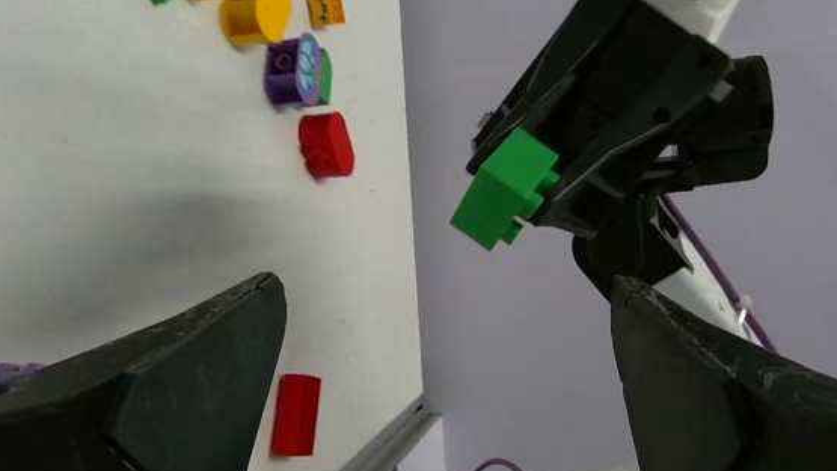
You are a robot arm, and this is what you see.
Question: Is the red lego at pixel (x=299, y=390) slimmer than 5 centimeters?
Answer: Yes.

Question: Which direction on screen, down or up, brings the red lego at pixel (x=299, y=390) to the purple lego at pixel (x=294, y=61)?
Answer: Up.

Question: Is the purple lego at pixel (x=294, y=61) narrow enough for a parallel gripper with a 2 centimeters stroke?
Answer: No.

